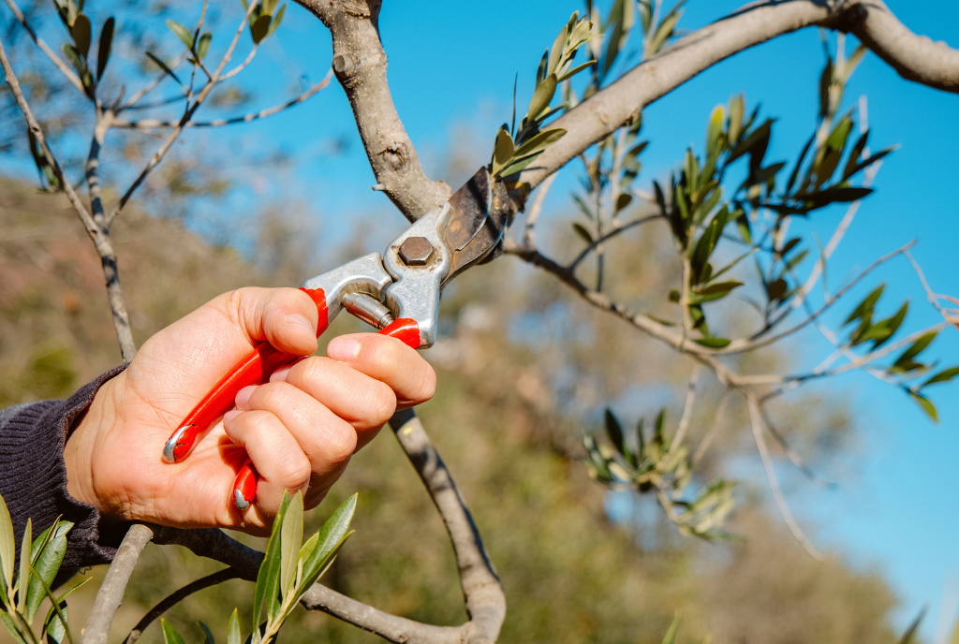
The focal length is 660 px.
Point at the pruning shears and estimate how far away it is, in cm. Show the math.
Location: (373, 300)
Opposite edges: (166, 461), (506, 194)
Size in the image = sqrt((506 - 166)^2 + (461 - 194)^2) = 432 px
Real size: about 20.1 cm
Distance from the camera = focal length * real size / size in the image = 660 * 20.1 / 432 = 30.7 cm
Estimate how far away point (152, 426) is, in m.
0.28
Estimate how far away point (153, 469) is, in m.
0.27
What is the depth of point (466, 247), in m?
0.31
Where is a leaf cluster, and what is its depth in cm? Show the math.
Location: (540, 109)
Opposite edges: (504, 176), (584, 17)
Size in the image = sqrt((584 - 504)^2 + (176 - 17)^2) = 178 px
Real size: about 7.6 cm
Distance from the camera = focal length * real size / size in the image = 660 * 7.6 / 178 = 28.2 cm
